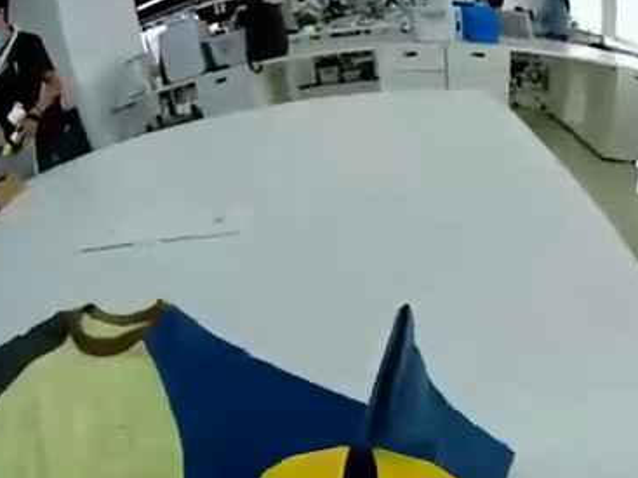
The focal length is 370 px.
**which one is more distant point (338, 351) or the blue sleeve located at (390, 365)**
Point (338, 351)

**Distance of the blue sleeve located at (390, 365) relative to point (195, 150) (centimetres)?**
Approx. 75.5 cm

**Determine whether point (230, 141) or point (315, 360) is closer to the camera.**
Point (315, 360)

**Which of the two, point (195, 150) or point (82, 461), is further from the camera?**
Point (195, 150)

**How much is the distance from point (225, 214) to point (82, 461) (centimetres)?**
Approx. 35.6 cm

**In this picture, how far from the camera is point (225, 214) (centimetres)?**
Approx. 49.5 cm

**Length of the straight line joining point (315, 360) and point (338, 351) (centimetres)?**
Approx. 1.9 cm

